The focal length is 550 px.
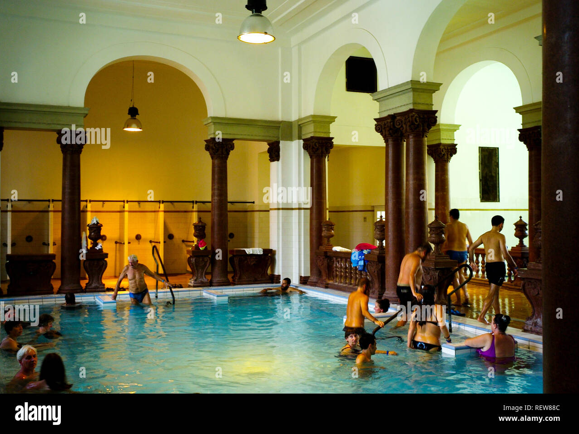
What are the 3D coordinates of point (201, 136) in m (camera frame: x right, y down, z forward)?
(-2.84, -2.60, 17.82)

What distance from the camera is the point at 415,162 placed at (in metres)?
10.0

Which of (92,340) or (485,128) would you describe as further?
(485,128)

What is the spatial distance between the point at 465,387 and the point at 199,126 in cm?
1367

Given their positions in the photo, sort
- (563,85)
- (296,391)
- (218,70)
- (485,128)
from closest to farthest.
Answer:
(563,85)
(296,391)
(218,70)
(485,128)

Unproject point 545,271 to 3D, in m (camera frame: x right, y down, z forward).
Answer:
(1.51, 0.32, 3.26)

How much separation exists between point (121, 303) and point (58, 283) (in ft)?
12.3

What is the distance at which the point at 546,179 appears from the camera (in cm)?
323

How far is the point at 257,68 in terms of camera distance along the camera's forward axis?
13927 millimetres

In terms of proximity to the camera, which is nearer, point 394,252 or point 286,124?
point 394,252

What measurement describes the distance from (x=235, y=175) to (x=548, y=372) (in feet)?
50.6

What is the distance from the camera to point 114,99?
1659 cm

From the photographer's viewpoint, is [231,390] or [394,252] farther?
[394,252]

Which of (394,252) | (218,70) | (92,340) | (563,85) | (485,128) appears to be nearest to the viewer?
(563,85)

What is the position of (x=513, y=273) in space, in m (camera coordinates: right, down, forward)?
(4.96, 1.24, 12.25)

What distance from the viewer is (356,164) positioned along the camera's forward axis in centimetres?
1826

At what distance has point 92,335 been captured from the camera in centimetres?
857

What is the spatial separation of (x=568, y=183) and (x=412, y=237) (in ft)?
22.9

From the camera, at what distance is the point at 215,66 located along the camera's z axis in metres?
13.4

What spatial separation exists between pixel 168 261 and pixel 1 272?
14.8 feet

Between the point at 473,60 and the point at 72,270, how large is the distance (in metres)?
10.6

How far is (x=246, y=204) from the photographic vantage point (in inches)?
708

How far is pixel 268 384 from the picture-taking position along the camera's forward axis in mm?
6007
